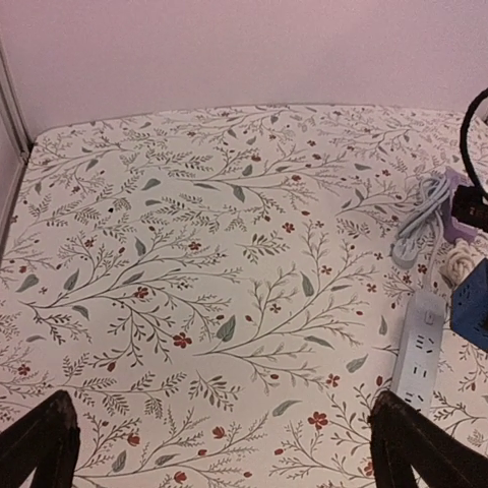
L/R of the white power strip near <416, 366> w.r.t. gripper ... Right.
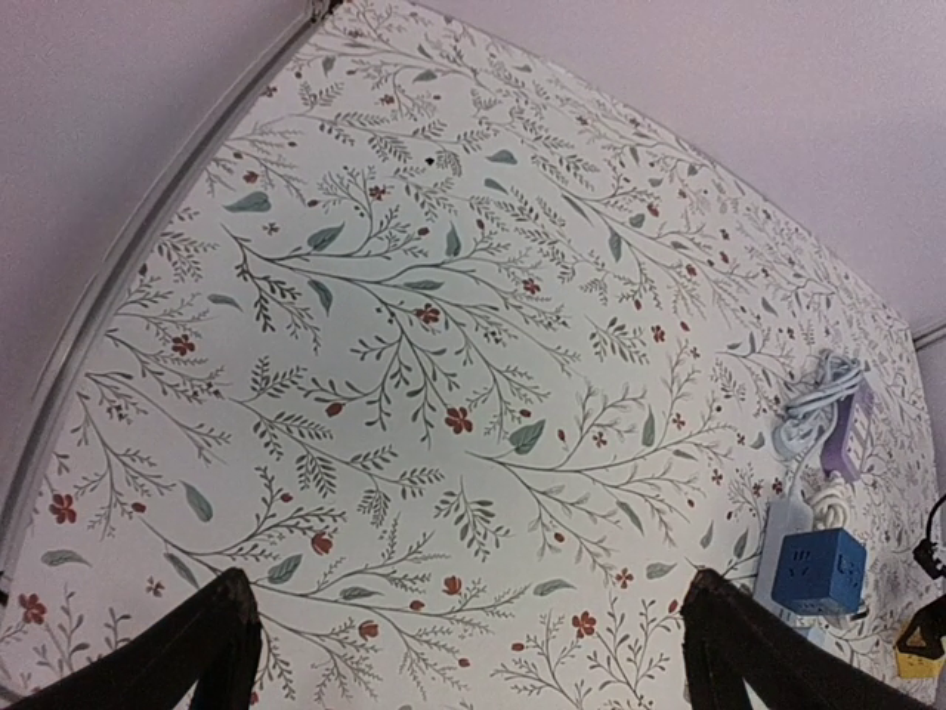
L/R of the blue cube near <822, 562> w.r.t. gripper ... Right.
